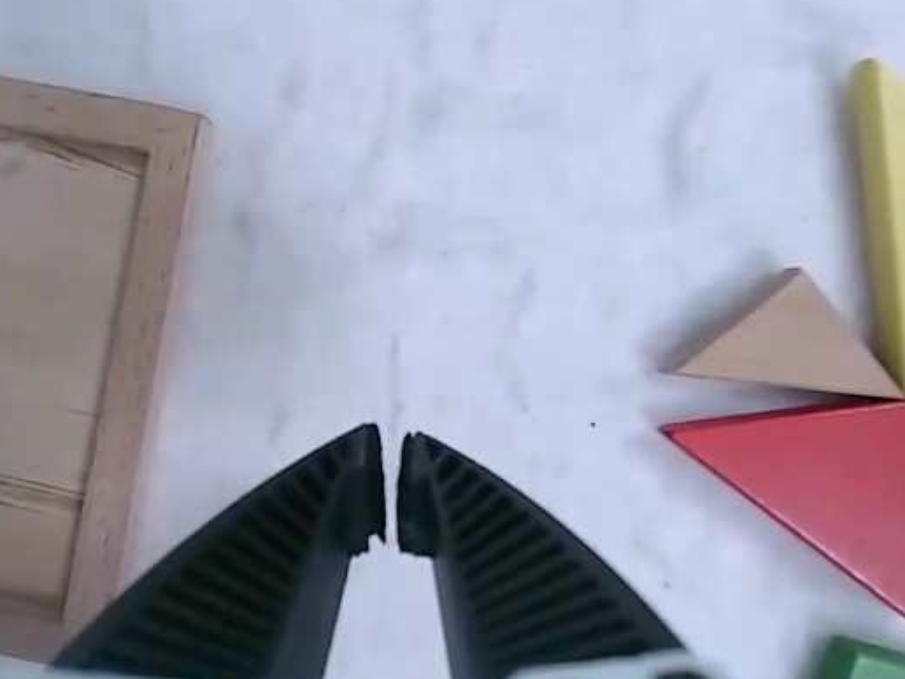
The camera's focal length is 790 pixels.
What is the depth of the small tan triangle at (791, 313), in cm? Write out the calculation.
Physical span ≈ 2.3 cm
Endpoints: (783, 386), (797, 267)
Span in pixels = √((797 − 783)² + (386 − 267)²) = 120 px
Depth = focal length × physical span ÷ span in pixels = 790 × 2.3 ÷ 120 = 15.1 cm
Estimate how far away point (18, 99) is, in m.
0.167
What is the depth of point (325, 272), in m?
0.170
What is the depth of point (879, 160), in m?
0.157
